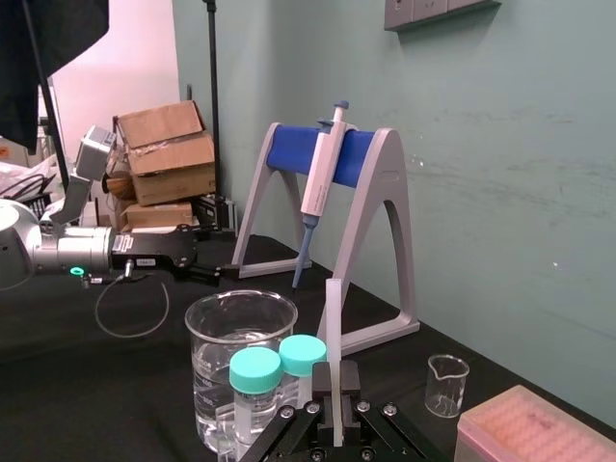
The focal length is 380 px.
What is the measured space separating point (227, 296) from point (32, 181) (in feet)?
3.73

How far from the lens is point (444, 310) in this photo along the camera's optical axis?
0.85 metres

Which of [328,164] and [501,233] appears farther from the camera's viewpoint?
[501,233]

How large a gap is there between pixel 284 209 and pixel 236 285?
83.4 centimetres

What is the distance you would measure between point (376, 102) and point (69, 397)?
85.7cm

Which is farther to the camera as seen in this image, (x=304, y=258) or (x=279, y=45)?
(x=279, y=45)

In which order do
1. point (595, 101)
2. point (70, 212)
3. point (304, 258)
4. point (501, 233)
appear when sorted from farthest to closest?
point (501, 233), point (595, 101), point (304, 258), point (70, 212)

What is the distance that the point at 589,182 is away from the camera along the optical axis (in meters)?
0.58

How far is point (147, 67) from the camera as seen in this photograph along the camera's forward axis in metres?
2.37

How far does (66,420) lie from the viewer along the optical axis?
354 mm

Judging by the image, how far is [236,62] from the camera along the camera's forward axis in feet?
5.33

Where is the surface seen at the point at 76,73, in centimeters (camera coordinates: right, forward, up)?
(-133.5, 219.8, 90.8)

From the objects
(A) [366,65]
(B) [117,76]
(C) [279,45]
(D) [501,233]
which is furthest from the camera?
(B) [117,76]

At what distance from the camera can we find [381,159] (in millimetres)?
422

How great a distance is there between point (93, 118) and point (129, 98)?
24.5 cm

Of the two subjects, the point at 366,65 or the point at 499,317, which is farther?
the point at 366,65

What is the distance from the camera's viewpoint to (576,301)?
61.6 cm

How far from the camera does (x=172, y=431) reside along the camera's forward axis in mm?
343

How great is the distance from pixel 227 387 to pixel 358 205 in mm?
239

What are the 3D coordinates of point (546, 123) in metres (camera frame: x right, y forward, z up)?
(0.395, 0.624, 0.178)

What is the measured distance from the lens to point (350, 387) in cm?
15.5

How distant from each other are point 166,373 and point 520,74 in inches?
28.15

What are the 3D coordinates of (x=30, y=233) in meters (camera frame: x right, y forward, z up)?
(-0.308, 0.420, -0.003)
